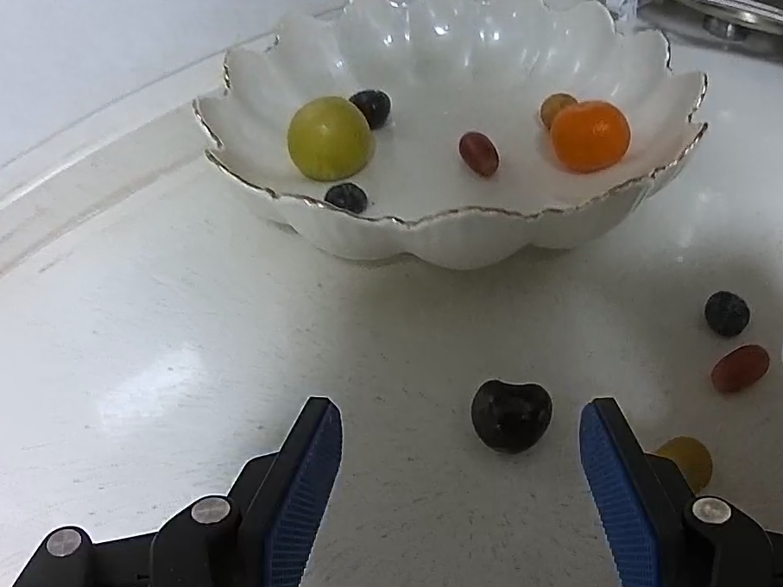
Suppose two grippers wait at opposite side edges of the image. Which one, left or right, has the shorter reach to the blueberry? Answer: right
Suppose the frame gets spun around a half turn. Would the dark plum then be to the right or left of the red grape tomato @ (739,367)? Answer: right
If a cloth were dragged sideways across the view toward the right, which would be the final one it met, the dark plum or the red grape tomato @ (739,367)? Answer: the red grape tomato
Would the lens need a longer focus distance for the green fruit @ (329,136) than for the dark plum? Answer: yes
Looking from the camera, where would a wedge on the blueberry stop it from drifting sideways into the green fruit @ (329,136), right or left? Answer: left
